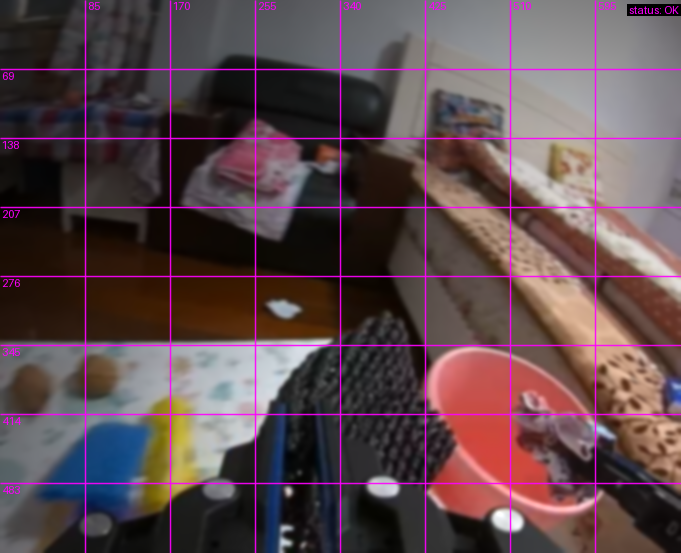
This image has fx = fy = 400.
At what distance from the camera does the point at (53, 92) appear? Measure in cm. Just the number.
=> 126
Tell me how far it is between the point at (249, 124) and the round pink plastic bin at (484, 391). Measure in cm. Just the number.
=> 143
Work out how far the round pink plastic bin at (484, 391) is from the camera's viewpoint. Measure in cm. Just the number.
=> 45
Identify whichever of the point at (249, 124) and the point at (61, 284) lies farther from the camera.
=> point at (249, 124)
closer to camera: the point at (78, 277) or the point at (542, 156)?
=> point at (78, 277)
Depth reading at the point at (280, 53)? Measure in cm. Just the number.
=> 177
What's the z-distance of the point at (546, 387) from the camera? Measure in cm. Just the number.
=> 43
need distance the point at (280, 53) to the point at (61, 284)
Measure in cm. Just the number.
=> 147
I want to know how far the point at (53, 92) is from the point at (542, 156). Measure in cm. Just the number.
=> 249
